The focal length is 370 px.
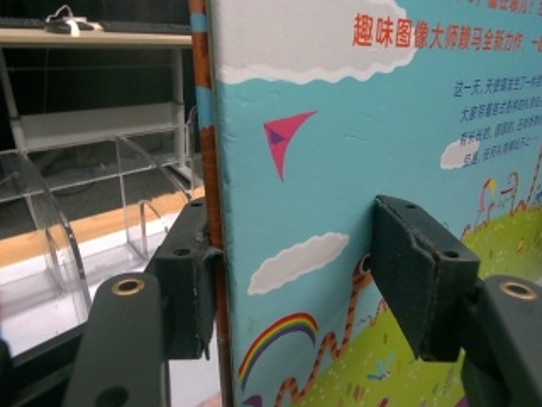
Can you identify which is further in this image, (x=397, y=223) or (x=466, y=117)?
(x=466, y=117)

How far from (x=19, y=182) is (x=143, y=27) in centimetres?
145.2

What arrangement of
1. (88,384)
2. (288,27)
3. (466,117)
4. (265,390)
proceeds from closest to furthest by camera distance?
(88,384), (288,27), (265,390), (466,117)

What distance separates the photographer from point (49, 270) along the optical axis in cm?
34.2

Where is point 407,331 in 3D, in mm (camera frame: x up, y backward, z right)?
(-28, -79, 29)

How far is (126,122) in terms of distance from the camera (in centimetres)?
184.4

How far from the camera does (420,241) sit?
0.075 m

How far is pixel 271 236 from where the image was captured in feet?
0.254

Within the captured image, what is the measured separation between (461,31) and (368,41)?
0.125 ft

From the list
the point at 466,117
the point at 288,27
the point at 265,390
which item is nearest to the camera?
the point at 288,27

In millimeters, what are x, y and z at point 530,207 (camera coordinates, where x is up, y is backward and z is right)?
(-2, -203, 143)

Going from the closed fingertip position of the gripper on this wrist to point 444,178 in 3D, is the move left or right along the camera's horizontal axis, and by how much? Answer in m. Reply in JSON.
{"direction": "right", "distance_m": 0.050}

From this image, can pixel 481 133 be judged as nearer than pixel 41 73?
Yes

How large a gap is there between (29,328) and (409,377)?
28.3 cm

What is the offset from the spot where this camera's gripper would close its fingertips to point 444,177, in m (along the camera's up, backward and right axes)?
(0.016, -0.008, 0.050)

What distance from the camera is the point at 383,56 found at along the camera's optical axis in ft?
0.273

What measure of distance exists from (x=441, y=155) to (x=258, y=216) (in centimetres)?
7.1

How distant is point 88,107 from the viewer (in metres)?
1.754

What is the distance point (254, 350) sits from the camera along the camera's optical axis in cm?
8.3

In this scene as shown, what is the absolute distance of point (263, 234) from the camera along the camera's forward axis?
0.249ft

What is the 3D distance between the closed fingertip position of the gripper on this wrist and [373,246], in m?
0.026

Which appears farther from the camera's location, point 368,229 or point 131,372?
point 368,229

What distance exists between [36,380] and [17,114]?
5.860 feet

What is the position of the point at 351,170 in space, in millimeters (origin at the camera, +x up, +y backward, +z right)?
(8, -87, 19)

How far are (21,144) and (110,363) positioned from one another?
1816 millimetres

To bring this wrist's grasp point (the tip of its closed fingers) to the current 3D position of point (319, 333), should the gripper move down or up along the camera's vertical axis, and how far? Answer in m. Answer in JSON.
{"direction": "down", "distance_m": 0.026}

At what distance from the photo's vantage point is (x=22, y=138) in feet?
4.981
